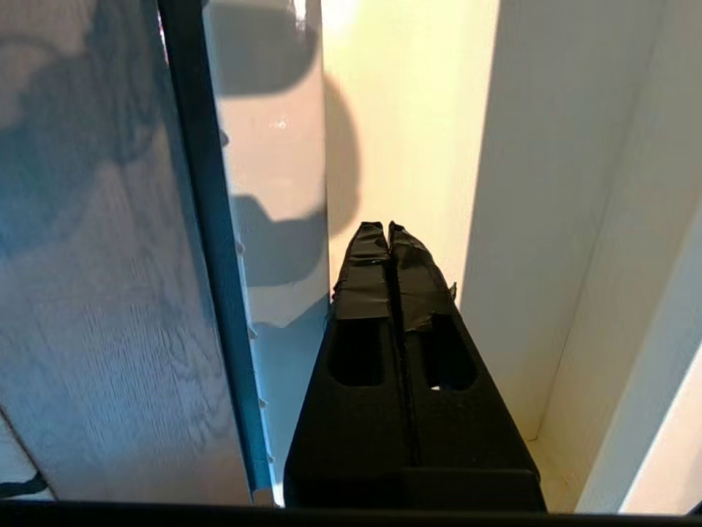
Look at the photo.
In this image, the depth of pixel (x=197, y=358) is roughly 617 mm.
The distance from the camera to pixel (x=4, y=366) comes out to 543 mm.
The camera sees pixel (x=115, y=348) at a depth of 574 mm.
Measured from the camera, pixel (x=80, y=24) sits behind pixel (x=667, y=388) by 236 mm.
In camera coordinates, pixel (x=12, y=123) has a depth of 426 mm.
